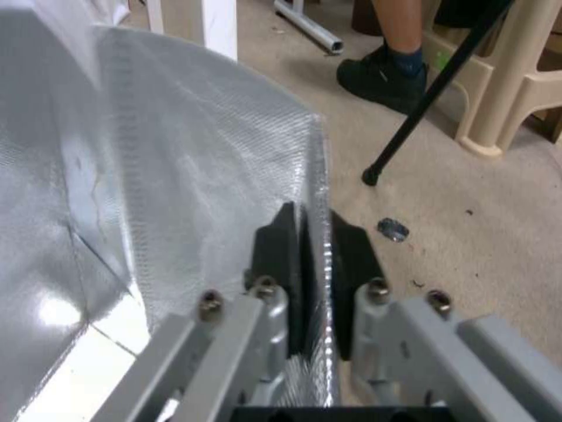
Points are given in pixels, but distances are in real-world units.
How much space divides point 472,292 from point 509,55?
1.573 feet

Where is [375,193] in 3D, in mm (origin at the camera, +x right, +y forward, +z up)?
(189, 579, 29)

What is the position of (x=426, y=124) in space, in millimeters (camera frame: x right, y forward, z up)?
(408, 805, 187)

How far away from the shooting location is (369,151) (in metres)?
0.68

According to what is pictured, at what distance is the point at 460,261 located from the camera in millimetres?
489

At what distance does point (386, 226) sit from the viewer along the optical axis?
514 millimetres

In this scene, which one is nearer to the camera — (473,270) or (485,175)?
(473,270)

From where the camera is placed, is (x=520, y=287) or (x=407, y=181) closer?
(x=520, y=287)

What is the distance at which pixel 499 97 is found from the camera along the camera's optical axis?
0.69m

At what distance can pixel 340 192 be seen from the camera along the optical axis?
567 mm

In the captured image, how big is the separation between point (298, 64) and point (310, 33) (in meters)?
0.26

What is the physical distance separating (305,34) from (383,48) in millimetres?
496

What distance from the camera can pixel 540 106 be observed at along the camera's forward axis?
0.71m

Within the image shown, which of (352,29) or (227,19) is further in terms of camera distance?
(352,29)

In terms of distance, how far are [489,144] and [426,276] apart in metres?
0.46

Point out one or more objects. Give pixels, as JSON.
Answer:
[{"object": "bag", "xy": [175, 146]}]

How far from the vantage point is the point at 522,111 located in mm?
700

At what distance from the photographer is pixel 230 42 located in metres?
0.25
